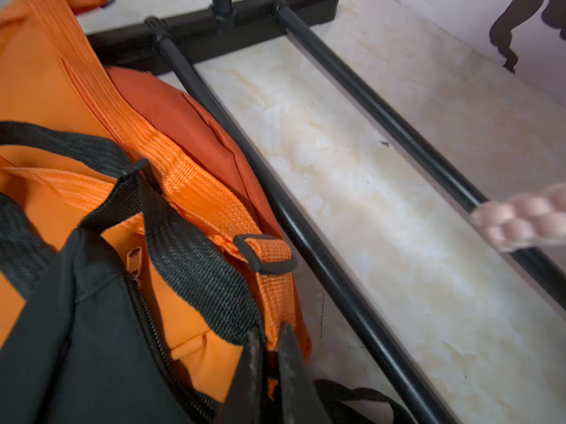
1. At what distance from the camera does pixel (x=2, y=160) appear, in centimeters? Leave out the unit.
15.8
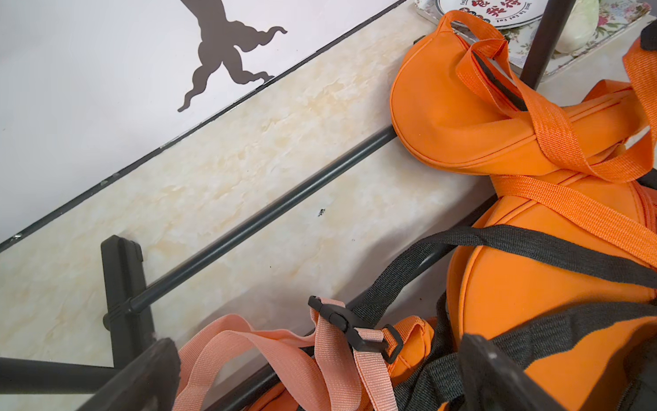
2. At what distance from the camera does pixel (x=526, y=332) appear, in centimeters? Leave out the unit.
23.9
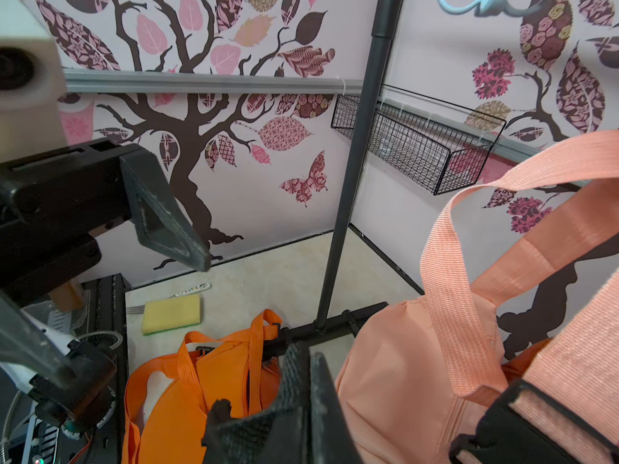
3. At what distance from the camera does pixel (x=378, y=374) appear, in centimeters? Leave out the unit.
31.3
